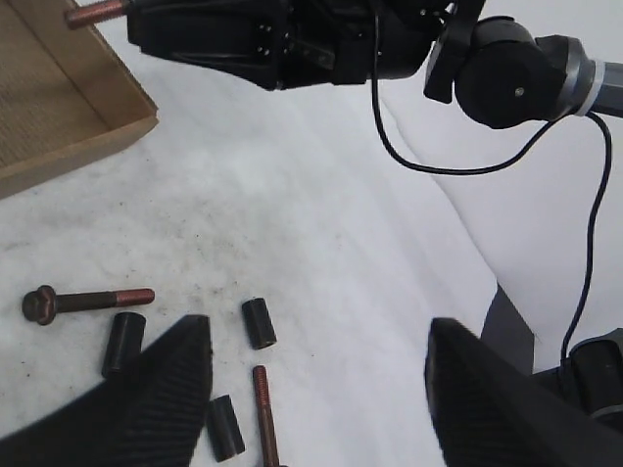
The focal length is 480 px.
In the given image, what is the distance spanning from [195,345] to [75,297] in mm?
188

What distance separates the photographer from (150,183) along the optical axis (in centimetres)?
35.0

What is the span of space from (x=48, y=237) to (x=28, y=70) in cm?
12.1

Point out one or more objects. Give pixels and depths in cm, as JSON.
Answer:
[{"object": "box wall", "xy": [86, 145], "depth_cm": 27.5}]

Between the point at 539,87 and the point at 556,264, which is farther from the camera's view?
the point at 556,264

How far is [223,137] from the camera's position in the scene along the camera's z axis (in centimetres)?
43.8

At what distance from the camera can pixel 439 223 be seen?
71.6cm

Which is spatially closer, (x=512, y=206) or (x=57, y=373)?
(x=57, y=373)

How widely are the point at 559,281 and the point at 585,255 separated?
0.054 metres

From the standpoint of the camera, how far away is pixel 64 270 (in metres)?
0.276

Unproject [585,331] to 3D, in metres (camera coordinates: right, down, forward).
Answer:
(0.395, 0.141, 0.711)

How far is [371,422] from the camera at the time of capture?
1.332 ft

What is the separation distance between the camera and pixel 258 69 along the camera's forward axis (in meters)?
0.263

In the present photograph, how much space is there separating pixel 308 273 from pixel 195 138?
0.153m

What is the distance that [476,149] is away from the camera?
70.3 centimetres

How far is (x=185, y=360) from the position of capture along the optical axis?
99 millimetres

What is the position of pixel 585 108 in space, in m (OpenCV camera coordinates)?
(0.183, -0.084, 0.322)

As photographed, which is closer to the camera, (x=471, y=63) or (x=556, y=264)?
(x=471, y=63)
